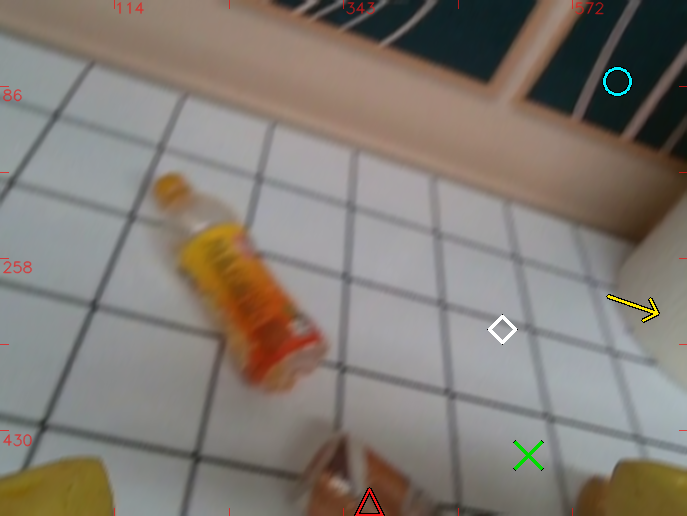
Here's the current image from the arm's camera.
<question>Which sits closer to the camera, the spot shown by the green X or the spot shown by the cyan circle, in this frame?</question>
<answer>the spot shown by the green X</answer>
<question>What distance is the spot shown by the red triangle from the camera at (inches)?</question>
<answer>14.4 inches</answer>
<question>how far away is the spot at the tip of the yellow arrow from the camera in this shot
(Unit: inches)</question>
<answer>24.9 inches</answer>
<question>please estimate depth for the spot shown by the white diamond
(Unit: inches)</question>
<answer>23.4 inches</answer>
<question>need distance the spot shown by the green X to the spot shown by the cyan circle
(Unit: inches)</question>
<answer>16.8 inches</answer>
